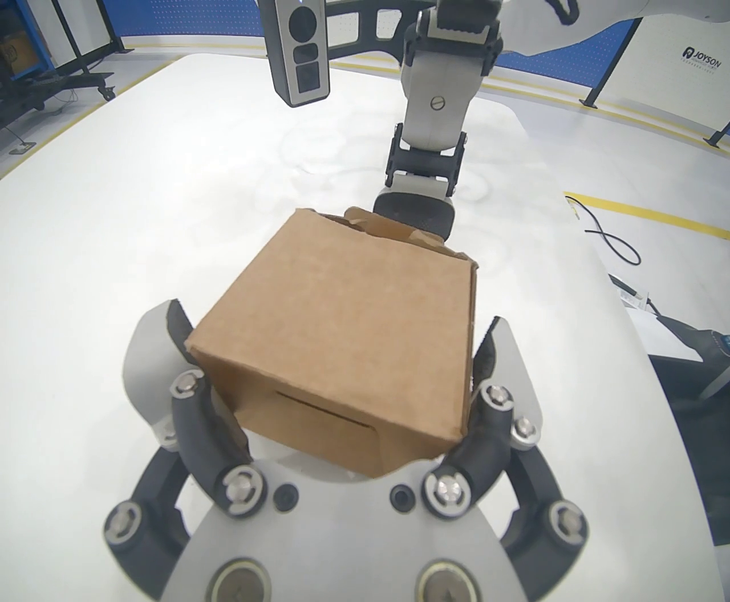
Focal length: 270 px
d(the spot at (x=238, y=250), the brown carton at pixel (x=341, y=297)) (metres): 0.148
distance from the spot at (x=494, y=391) to the spot at (x=236, y=361) (metres): 0.077
distance from camera to the brown carton at pixel (x=341, y=297) (metres): 0.092
the spot at (x=283, y=384) to the spot at (x=124, y=97) dist (metres): 0.498
